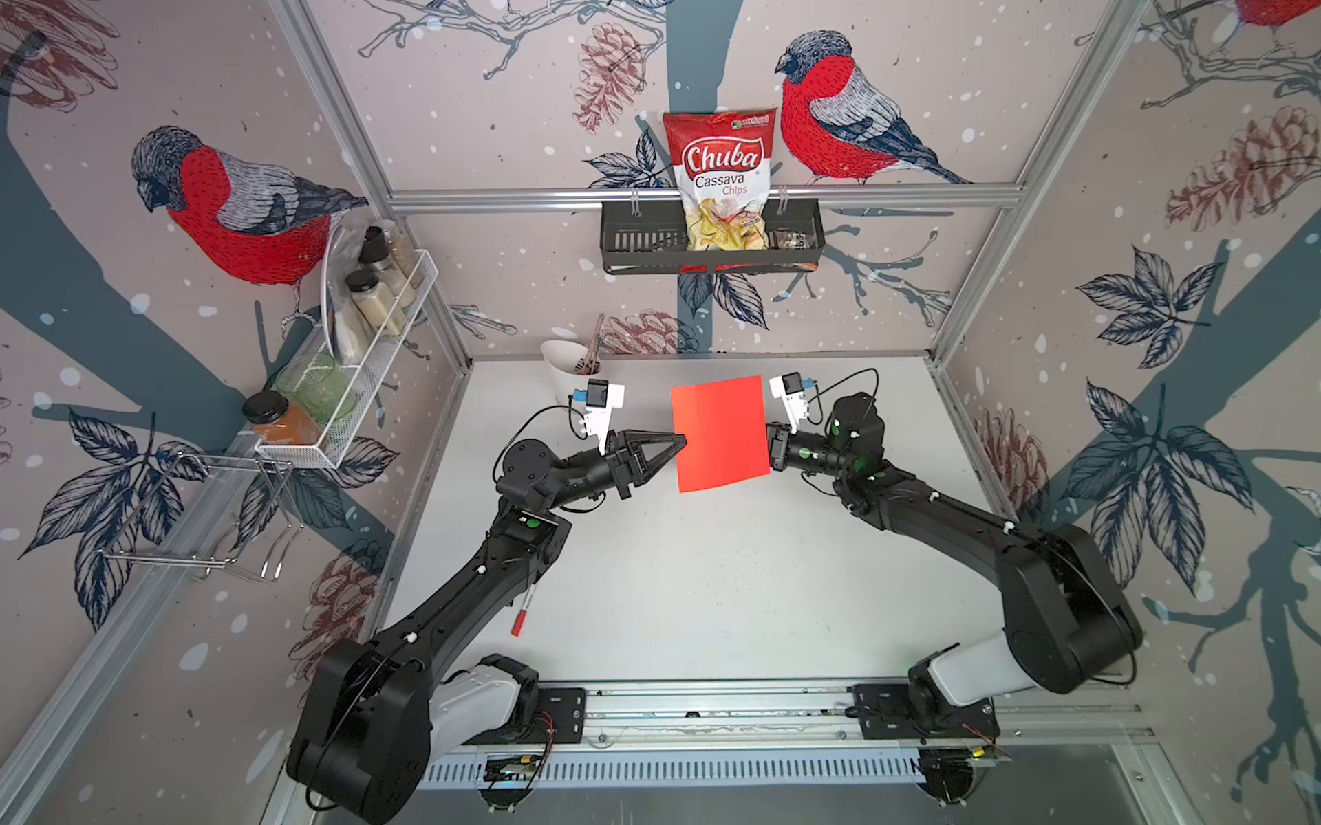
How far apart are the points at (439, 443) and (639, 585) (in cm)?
58.8
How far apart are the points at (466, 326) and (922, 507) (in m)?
1.056
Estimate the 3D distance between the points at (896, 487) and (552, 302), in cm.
85.7
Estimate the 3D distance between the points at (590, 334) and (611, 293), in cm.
12.5
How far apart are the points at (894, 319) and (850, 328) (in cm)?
10.4
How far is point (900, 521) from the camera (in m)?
0.617
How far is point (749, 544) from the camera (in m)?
0.926
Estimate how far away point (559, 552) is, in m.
0.628
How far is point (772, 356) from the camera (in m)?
1.267
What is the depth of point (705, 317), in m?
1.221
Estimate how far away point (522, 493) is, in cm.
55.0
